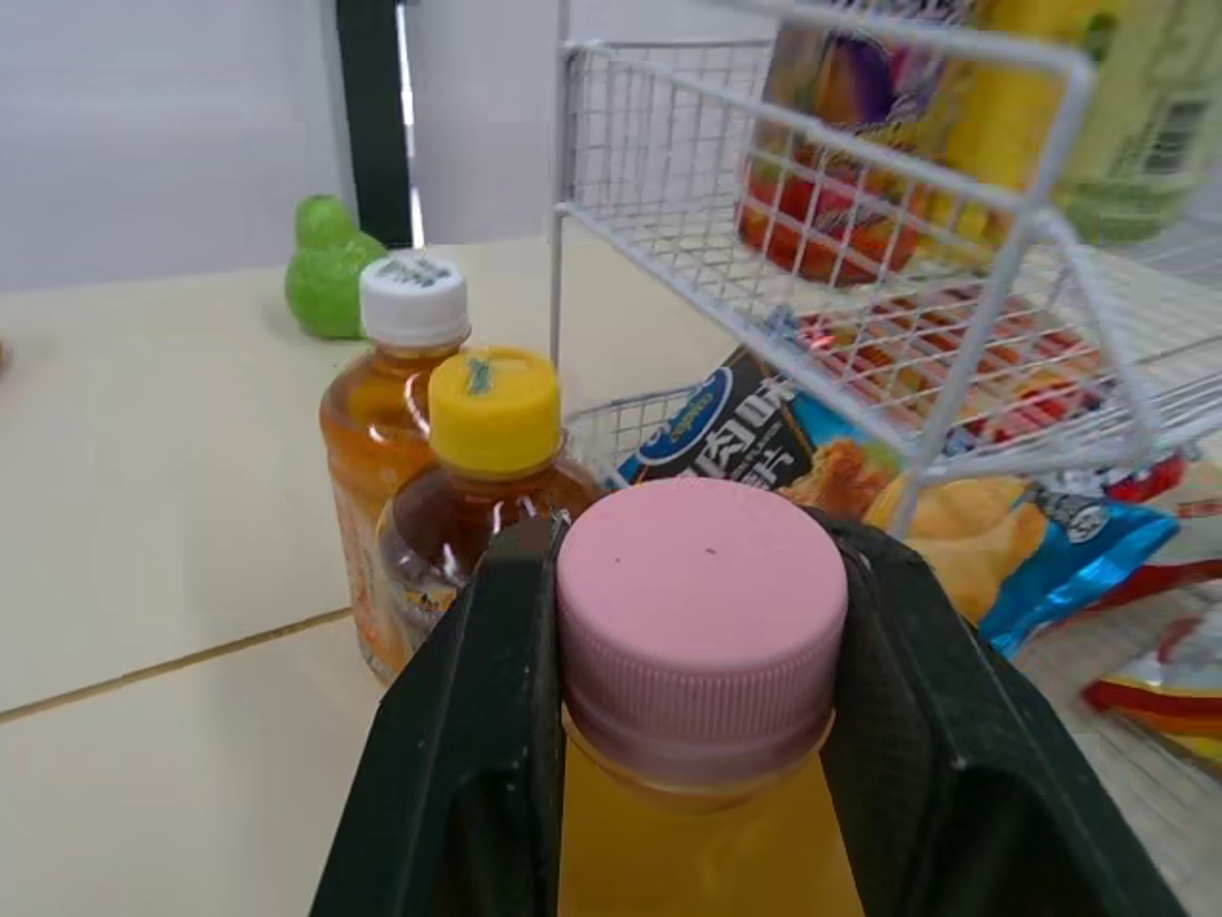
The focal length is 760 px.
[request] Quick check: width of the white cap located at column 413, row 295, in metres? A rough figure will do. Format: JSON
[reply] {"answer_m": 0.03}
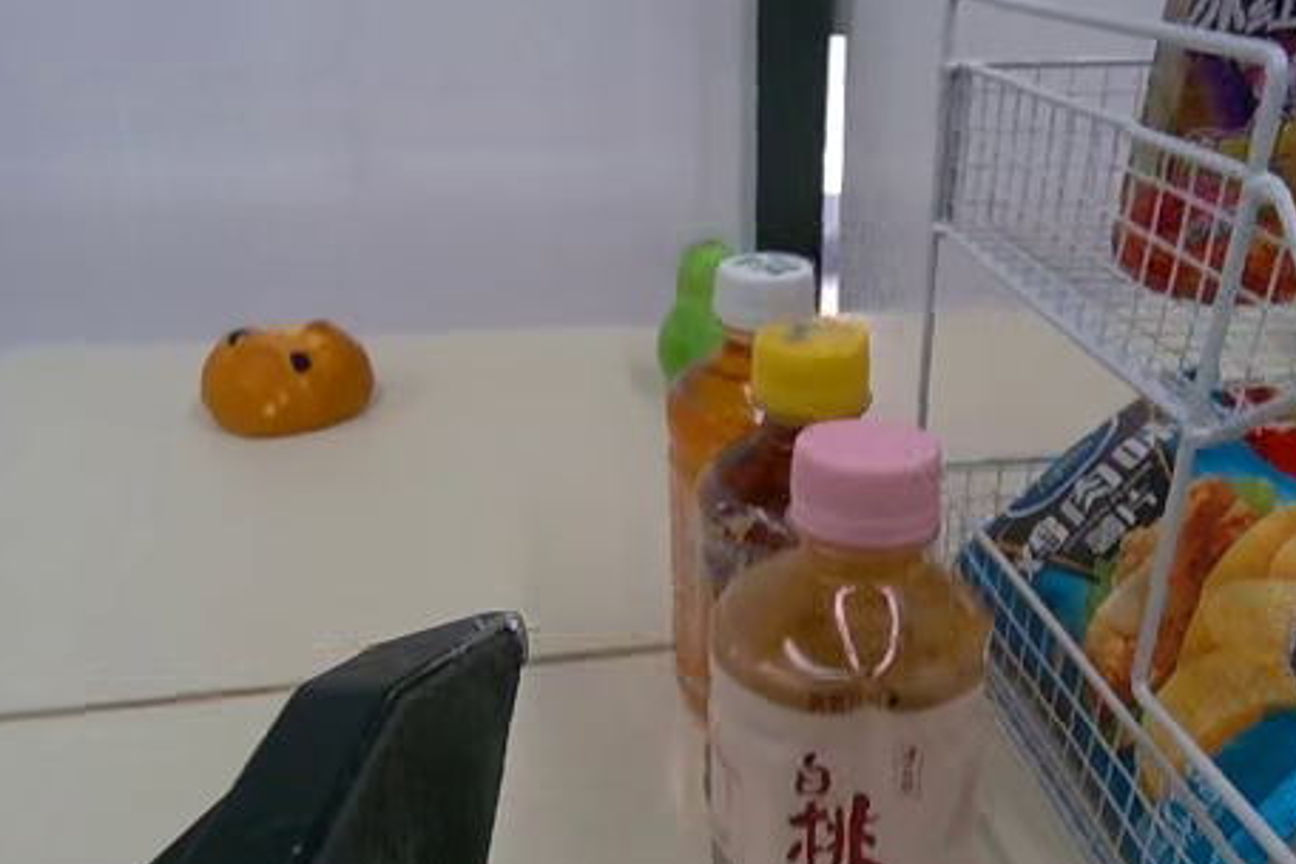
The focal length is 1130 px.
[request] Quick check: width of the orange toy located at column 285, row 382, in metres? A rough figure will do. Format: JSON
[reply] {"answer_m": 0.06}
